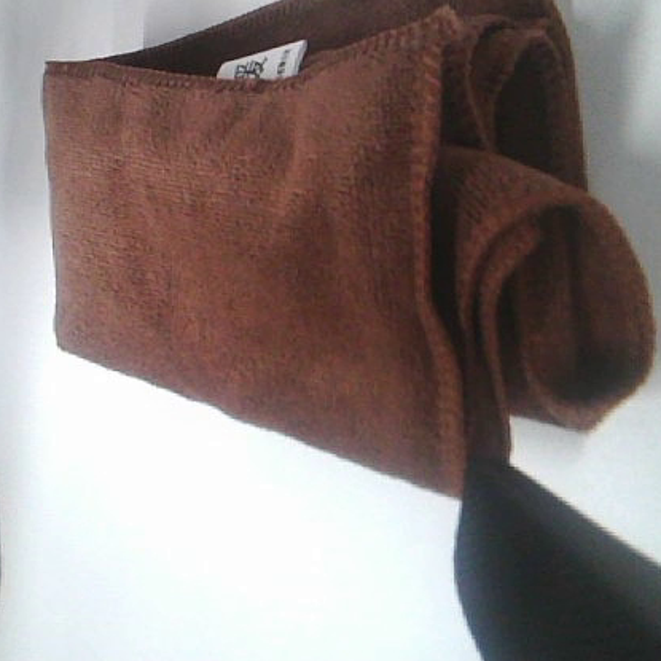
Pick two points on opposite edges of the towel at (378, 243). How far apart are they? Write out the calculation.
Real size ≈ 15.2 cm
Opposite edges: (57, 336), (585, 184)
Apparent size = √((585 - 57)² + (336 - 184)²) = 549 px
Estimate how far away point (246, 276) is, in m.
0.190
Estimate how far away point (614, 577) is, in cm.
8.4
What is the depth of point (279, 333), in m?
0.185
